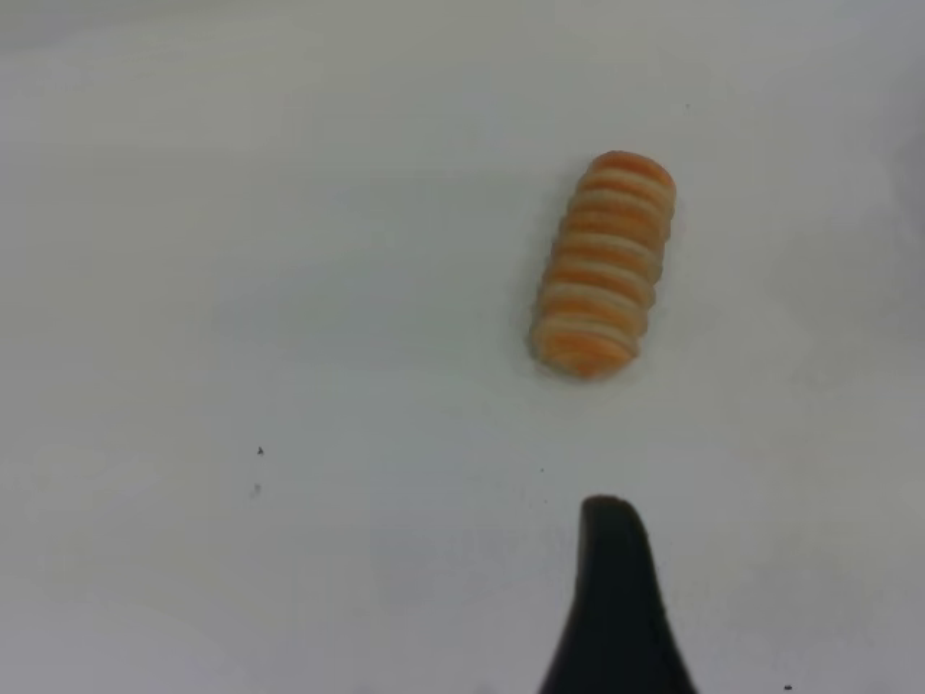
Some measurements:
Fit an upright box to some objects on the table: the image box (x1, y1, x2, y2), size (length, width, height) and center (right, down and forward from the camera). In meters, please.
- brown bread roll: [530, 152, 676, 379], [0.139, 0.062, 0.040], [0.083, -0.046, 0.519] m

